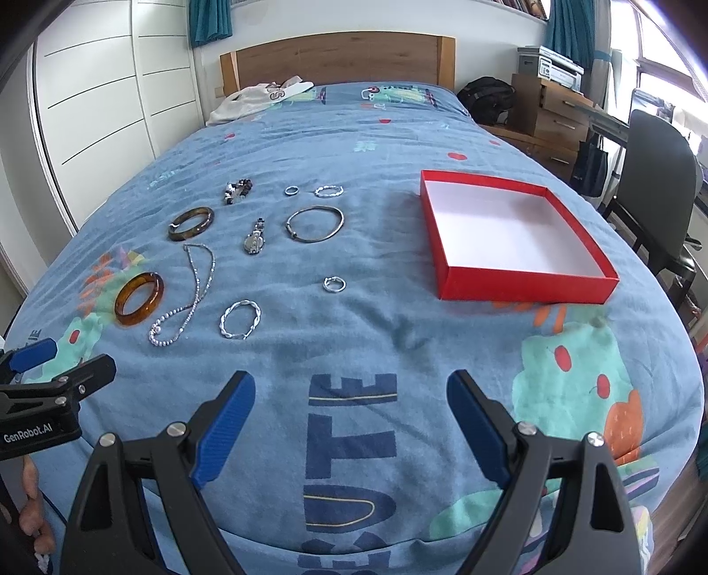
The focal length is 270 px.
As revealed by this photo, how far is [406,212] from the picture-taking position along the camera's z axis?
31.7cm

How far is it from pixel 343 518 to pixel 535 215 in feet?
1.39

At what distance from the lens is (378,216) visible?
0.31 metres

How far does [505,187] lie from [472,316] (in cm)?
24.3

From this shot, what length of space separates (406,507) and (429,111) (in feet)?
4.27

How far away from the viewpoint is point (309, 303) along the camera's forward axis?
8.99 inches

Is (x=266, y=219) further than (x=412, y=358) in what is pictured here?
Yes

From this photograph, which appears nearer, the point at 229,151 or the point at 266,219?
the point at 266,219

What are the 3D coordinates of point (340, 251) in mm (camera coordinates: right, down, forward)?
(-10, -46, 270)

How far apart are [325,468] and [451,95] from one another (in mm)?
1689

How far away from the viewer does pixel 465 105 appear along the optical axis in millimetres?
1244

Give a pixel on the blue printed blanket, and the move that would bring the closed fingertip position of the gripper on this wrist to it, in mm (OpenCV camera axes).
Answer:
(397, 335), offset (35, -7, 75)

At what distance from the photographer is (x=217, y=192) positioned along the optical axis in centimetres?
40.0

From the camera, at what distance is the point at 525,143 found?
1.23 metres

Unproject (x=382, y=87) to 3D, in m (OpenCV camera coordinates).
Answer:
(0.170, -1.112, 1.113)

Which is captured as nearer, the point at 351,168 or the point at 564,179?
the point at 351,168

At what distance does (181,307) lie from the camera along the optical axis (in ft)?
0.79

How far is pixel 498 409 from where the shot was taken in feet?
0.25
